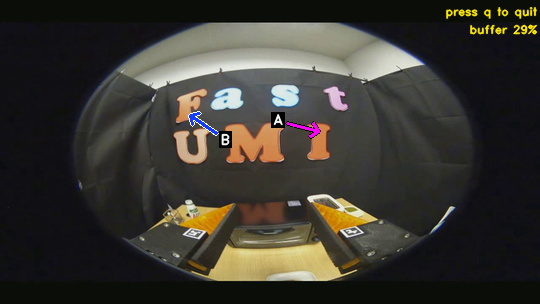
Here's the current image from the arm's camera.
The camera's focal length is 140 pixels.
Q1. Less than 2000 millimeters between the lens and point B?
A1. Yes

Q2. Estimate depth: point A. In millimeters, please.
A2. 946 millimeters

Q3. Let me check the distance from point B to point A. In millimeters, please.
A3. 987 millimeters

